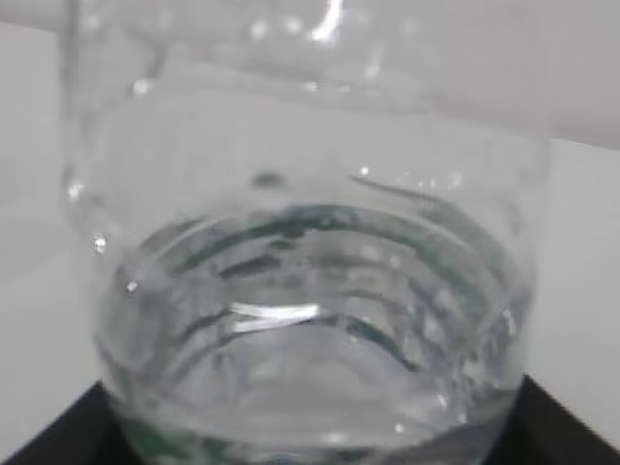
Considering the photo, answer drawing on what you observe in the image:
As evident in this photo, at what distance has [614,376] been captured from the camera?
21.3 cm

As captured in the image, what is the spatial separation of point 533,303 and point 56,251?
19.3 centimetres

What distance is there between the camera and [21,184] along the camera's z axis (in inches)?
14.40

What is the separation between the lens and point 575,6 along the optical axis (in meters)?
0.348

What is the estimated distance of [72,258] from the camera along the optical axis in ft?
0.973

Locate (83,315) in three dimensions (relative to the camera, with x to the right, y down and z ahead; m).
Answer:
(-0.082, 0.030, 0.261)

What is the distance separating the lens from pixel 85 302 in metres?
0.267

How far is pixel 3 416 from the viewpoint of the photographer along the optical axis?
0.718 feet

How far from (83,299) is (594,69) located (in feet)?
0.864

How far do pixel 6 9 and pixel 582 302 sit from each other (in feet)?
2.081

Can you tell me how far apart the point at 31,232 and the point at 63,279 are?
0.048 m

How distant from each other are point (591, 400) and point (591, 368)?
0.046 feet

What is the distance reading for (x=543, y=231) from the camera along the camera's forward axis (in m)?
0.288

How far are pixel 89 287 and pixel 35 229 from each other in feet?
0.214

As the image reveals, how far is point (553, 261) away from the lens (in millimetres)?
269

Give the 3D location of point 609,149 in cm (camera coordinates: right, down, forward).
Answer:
(14.4, -4.0, 34.5)

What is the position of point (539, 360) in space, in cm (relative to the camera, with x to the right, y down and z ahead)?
(7.1, 4.0, 22.1)

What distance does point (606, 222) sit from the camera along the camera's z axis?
289 millimetres
